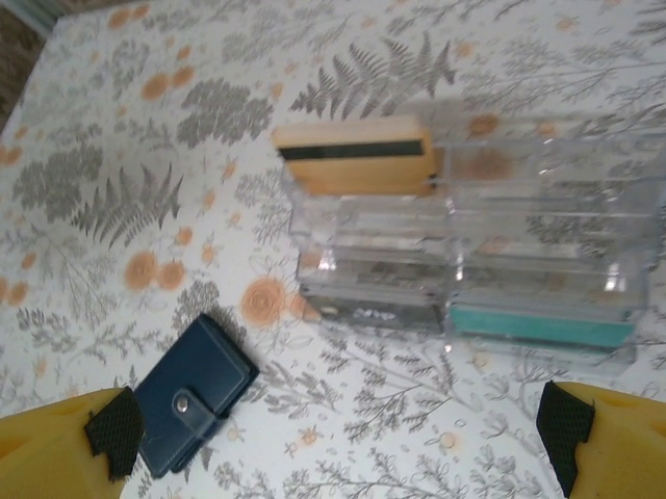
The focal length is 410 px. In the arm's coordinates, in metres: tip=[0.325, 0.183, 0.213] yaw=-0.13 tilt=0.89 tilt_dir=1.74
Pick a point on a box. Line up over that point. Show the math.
Box: at (541, 222)
Going straight down, the gripper lands at: (446, 412)
Error right in the picture ≈ 0.080 m
Error up in the picture ≈ 0.120 m
Picture right, in the arm's axes = (cos(yaw), sin(yaw)) = (cos(-0.13), sin(-0.13)) = (0.992, -0.130)
Picture up, in the arm's axes = (-sin(yaw), cos(yaw)) = (0.130, 0.992)
Move = error right * picture right + error up * picture up = 0.080 * (0.992, -0.130) + 0.120 * (0.130, 0.992) = (0.095, 0.109) m
Goal = tip + move = (0.325, 0.183) + (0.095, 0.109) = (0.420, 0.292) m
Length of the move = sqrt(0.095^2 + 0.109^2) = 0.145 m
Lined up before the move (within 0.02 m)? 0.145 >= 0.02, so no
